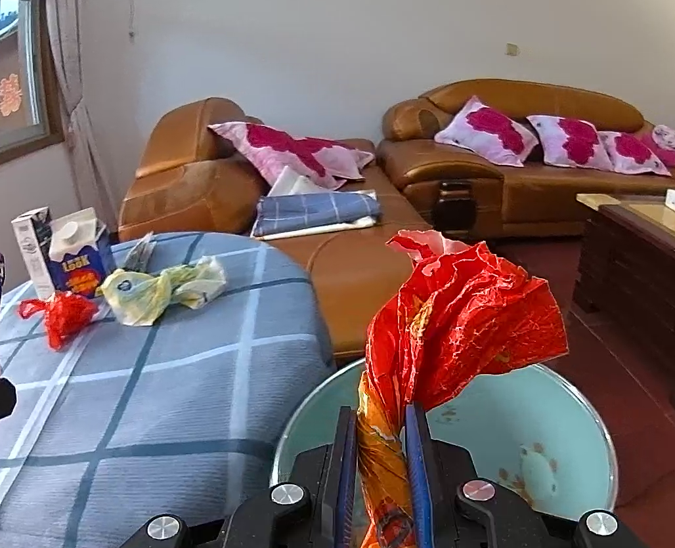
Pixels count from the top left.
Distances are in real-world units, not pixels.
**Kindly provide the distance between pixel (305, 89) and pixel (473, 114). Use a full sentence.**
Going straight from pixel (305, 89) to pixel (473, 114) covers 3.5ft.

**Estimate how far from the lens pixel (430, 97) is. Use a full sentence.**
Relative to the camera, pixel (430, 97) sits at a depth of 7.7ft.

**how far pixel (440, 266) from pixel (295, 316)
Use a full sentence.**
In the real scene, pixel (440, 266) and pixel (295, 316) are separated by 0.8ft, point to point.

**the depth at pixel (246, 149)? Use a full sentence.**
Pixel (246, 149) sits 4.8ft from the camera.

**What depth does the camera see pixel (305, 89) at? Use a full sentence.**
The camera is separated from pixel (305, 89) by 8.1ft.

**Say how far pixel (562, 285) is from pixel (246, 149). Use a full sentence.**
The real-world distance between pixel (562, 285) and pixel (246, 149) is approximately 4.6ft.

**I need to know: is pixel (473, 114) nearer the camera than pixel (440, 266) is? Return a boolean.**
False

